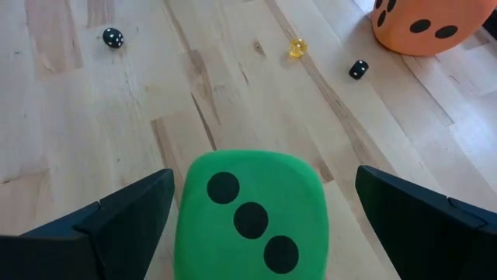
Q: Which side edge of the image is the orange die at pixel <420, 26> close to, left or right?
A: right
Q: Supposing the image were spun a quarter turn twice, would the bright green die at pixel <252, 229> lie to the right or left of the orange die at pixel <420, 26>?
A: right
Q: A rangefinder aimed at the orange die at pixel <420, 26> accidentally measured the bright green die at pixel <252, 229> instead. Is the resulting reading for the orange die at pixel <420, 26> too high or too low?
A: too low
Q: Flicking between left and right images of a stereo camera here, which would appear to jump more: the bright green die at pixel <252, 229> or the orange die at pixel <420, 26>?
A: the bright green die
